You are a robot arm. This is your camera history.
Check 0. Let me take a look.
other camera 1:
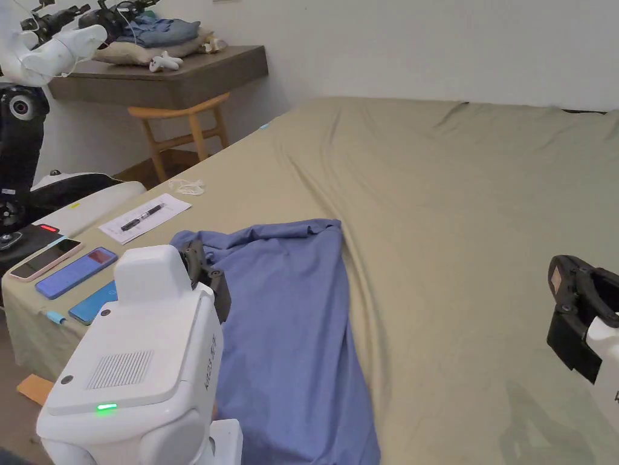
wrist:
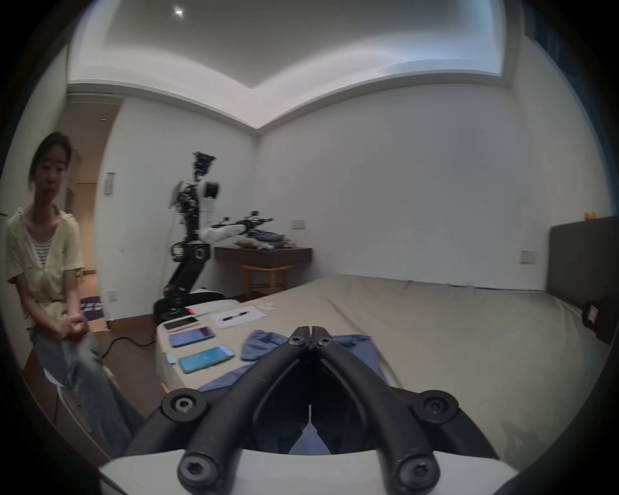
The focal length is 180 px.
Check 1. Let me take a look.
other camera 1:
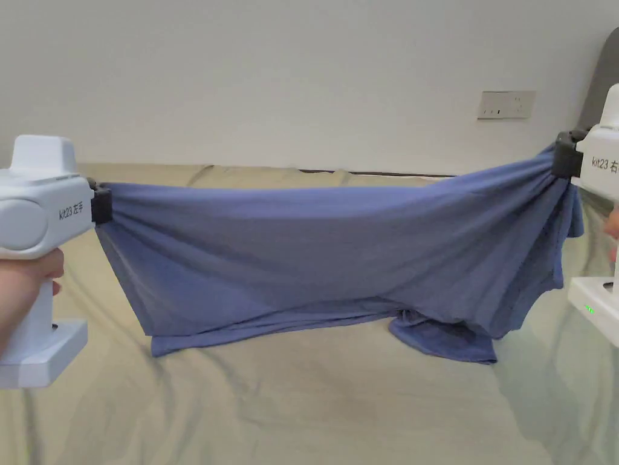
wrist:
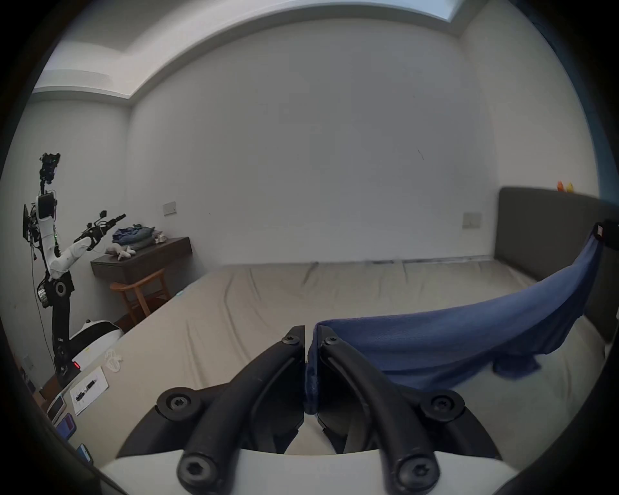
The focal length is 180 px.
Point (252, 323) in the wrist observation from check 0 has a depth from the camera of 2.2 ft.
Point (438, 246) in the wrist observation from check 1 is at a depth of 3.2 ft.
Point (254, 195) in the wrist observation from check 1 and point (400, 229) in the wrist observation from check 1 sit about 2.9 ft from each other.
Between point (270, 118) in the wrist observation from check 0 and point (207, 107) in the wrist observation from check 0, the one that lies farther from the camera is point (270, 118) in the wrist observation from check 0.
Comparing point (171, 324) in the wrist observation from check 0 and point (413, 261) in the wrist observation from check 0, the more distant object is point (413, 261) in the wrist observation from check 0.
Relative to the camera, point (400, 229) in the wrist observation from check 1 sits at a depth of 3.2 ft.
